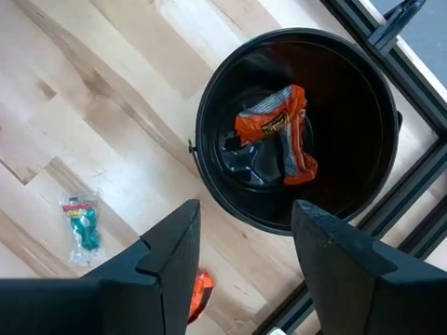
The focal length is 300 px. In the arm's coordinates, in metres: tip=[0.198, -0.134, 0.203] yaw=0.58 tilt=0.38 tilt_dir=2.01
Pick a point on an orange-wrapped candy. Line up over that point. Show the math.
Orange-wrapped candy: at (278, 126)
Spot straight below the gripper: (230, 191)
Gap right in the picture ≈ 0.052 m
Gap up in the picture ≈ 0.060 m
Picture right, in the arm's axes = (cos(yaw), sin(yaw)) = (cos(0.58), sin(0.58)) = (0.836, 0.548)
Picture up, in the arm's axes = (-sin(yaw), cos(yaw)) = (-0.548, 0.836)
Move = gap right * picture right + gap up * picture up = 0.052 * (0.836, 0.548) + 0.060 * (-0.548, 0.836) = (0.011, 0.079) m
Target = tip + move = (0.198, -0.134) + (0.011, 0.079) = (0.209, -0.055) m
Distance to move = sqrt(0.011^2 + 0.079^2) = 0.080 m
Lined up before the move (within 0.02 m)? 0.080 >= 0.02, so no
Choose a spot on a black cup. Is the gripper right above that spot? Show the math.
Black cup: at (353, 130)
Spot straight below the gripper: (230, 191)
Gap right in the picture ≈ 0.110 m
Gap up in the picture ≈ 0.051 m
Picture right, in the arm's axes = (cos(yaw), sin(yaw)) = (cos(0.58), sin(0.58)) = (0.836, 0.548)
Picture up, in the arm's axes = (-sin(yaw), cos(yaw)) = (-0.548, 0.836)
Move = gap right * picture right + gap up * picture up = 0.110 * (0.836, 0.548) + 0.051 * (-0.548, 0.836) = (0.064, 0.103) m
Target = tip + move = (0.198, -0.134) + (0.064, 0.103) = (0.262, -0.031) m
Distance to move = sqrt(0.064^2 + 0.103^2) = 0.121 m
Lined up (within 0.02 m)? 0.121 >= 0.02, so no
